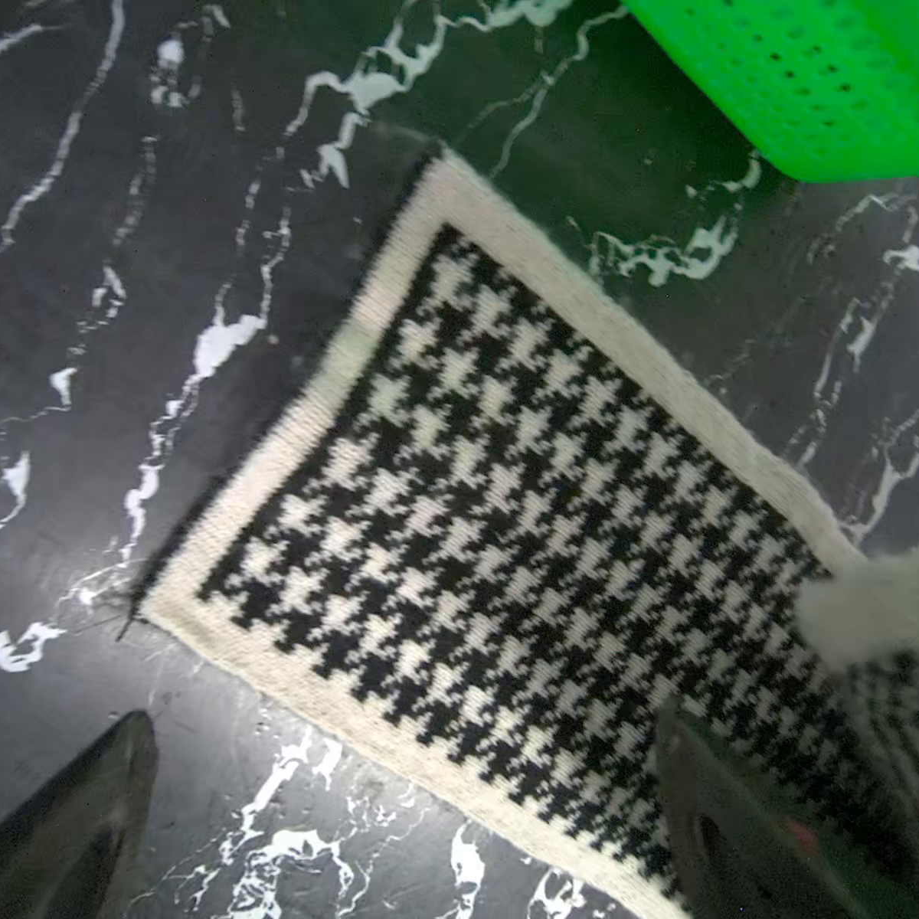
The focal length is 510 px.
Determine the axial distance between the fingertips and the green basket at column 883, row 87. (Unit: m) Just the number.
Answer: 0.103
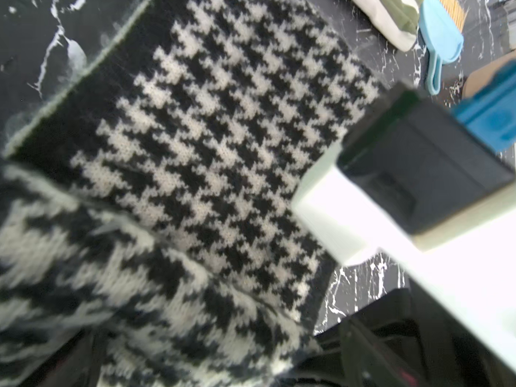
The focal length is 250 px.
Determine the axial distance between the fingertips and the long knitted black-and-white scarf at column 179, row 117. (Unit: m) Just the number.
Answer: 0.096
